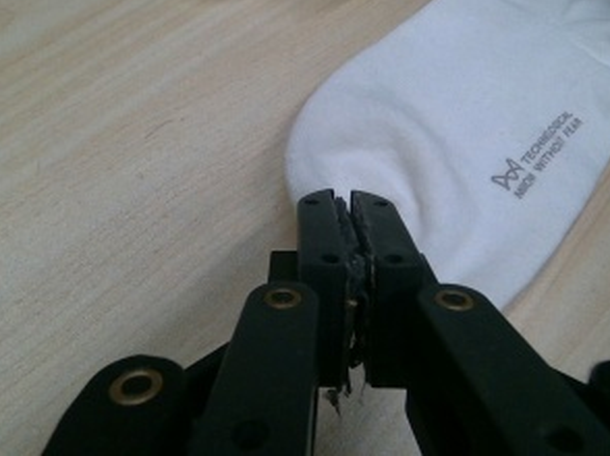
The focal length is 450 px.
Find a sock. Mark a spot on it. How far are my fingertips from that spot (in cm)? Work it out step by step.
Where the fingertips would meet: pixel (343, 237), depth ~ 11.4 cm
Sock: pixel (472, 121), depth ~ 14.5 cm
Forward = object depth - fingertip depth = 14.5 - 11.4 = 3.1 cm
Right of the fingertips ~ 4.4 cm
Down from the fingertips ~ -3.5 cm
Total distance = sqrt(forward**2 + right**2 + down**2) = sqrt(3.1**2 + 4.4**2 + (-3.5)**2) = 6.4 cm
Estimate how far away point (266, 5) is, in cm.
15.2
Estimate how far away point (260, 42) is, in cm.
14.4
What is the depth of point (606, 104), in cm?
15.7
